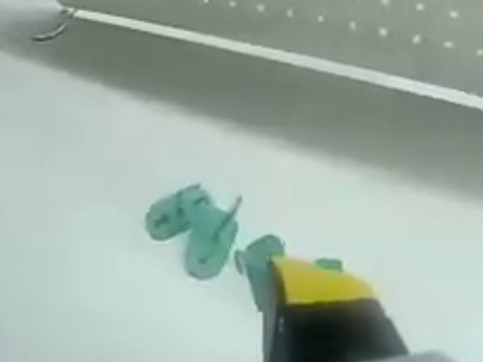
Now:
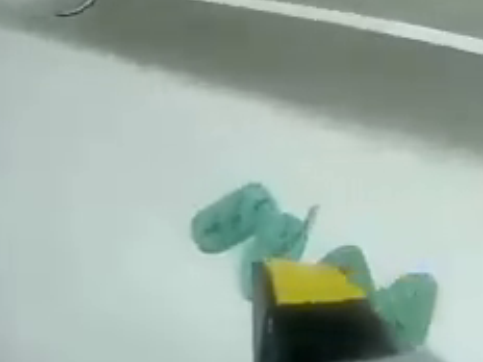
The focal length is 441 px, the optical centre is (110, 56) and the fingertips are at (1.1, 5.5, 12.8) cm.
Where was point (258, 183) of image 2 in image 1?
[197, 185]
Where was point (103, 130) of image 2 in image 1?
[72, 141]
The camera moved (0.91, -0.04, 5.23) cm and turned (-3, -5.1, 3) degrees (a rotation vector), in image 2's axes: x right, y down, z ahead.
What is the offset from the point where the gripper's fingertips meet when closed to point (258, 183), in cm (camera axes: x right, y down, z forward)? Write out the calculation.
Match in image 1: (197, 185)
Lens distortion: too large to triangulate
Depth by eye ≈ 22.1 cm
Right of the camera ≈ 7.9 cm
Down from the camera ≈ 6.8 cm
Offset = (right, down, depth) - fingertips = (7.9, 6.8, 22.1) - (1.1, 5.5, 12.8) = (6.8, 1.3, 9.3) cm
If I closed now, would that point be between the fingertips? no
